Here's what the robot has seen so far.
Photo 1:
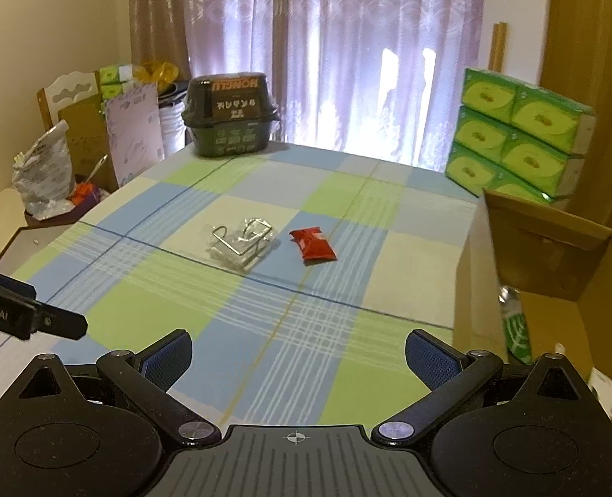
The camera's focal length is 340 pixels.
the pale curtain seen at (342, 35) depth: 51.2in
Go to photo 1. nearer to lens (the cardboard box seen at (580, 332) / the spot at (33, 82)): the cardboard box seen at (580, 332)
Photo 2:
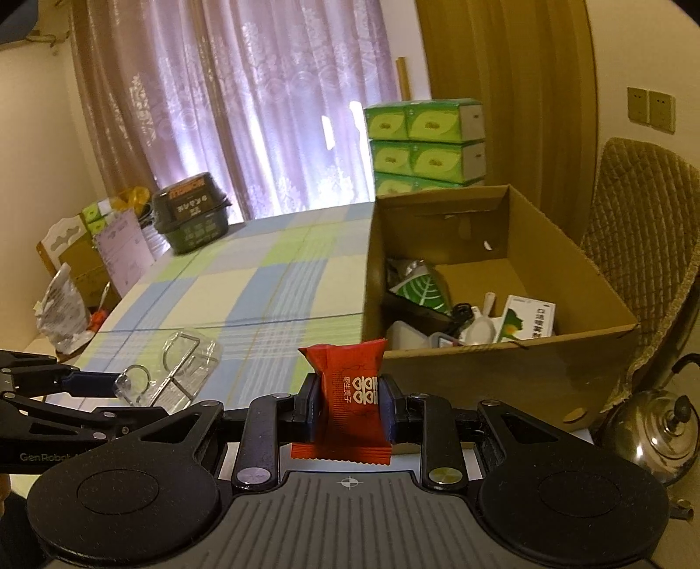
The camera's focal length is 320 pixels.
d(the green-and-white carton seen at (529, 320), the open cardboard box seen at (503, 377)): 5.1in
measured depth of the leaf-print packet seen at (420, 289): 14.6in
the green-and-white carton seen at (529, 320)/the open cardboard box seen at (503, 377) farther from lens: the green-and-white carton
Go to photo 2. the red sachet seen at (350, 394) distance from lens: 5.2in
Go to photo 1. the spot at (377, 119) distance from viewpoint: 58.6in
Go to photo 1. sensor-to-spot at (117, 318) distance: 13.4in
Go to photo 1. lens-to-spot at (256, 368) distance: 12.2in
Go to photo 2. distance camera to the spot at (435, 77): 24.3in
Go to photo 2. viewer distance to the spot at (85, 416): 4.7in
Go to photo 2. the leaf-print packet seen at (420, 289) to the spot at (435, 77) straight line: 22.9in
